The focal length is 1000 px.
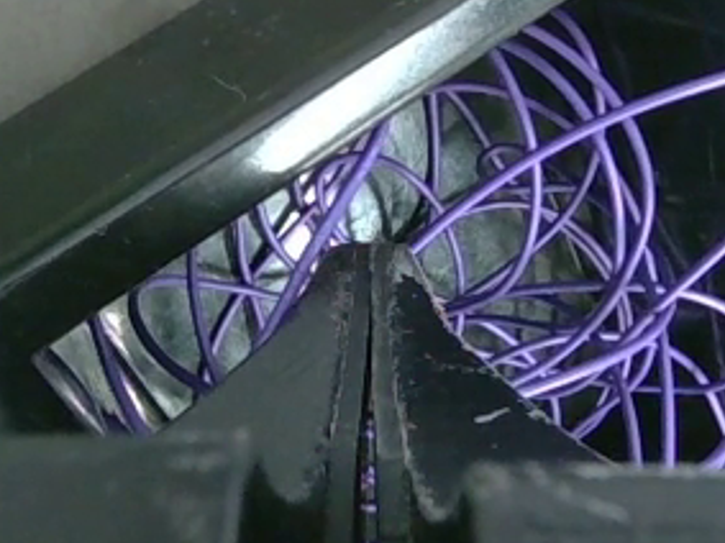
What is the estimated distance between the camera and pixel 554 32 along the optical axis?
0.159 m

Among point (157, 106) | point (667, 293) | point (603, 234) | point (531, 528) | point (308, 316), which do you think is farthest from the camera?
point (603, 234)

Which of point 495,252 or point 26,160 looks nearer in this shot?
point 26,160

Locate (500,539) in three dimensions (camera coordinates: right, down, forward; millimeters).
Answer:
(4, 8, 33)

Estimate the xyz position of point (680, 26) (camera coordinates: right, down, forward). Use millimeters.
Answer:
(47, -36, 144)

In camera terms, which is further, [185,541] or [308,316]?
[308,316]

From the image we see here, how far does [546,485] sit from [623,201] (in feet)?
0.466

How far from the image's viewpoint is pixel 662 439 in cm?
20.4

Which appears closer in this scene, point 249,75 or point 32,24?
point 249,75

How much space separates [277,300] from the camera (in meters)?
0.190

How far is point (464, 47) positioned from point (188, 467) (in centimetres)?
8.9

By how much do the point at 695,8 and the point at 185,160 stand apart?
0.256 ft

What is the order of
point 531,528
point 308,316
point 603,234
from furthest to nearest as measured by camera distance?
point 603,234 → point 308,316 → point 531,528

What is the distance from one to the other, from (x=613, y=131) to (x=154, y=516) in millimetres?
151

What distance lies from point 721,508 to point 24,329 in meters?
0.086

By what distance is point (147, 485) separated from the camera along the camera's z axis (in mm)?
34

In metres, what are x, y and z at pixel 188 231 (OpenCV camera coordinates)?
(-0.019, -0.005, 0.110)

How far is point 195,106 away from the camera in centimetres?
12.9

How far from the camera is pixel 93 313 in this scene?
10.9 cm

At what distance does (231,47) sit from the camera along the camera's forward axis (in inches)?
5.64

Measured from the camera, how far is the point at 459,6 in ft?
0.372

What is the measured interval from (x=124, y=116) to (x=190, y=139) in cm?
3.1

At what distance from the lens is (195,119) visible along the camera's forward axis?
0.405 ft
